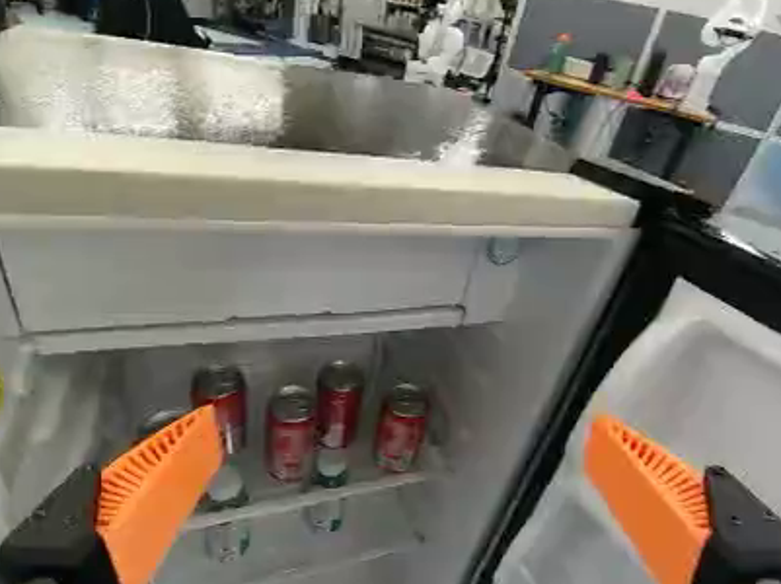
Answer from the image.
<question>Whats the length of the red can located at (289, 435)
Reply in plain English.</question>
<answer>11.5 cm or so.</answer>
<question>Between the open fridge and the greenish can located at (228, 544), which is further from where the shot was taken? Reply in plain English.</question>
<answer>That would be the greenish can.</answer>
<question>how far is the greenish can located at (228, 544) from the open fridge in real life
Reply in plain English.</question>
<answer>Looks like 44.8 cm.</answer>
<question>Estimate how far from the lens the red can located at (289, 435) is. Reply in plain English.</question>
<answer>It's roughly 49.3 cm from the lens.</answer>
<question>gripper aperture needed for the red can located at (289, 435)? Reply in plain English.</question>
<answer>About 4.9 cm, judging by the image.</answer>
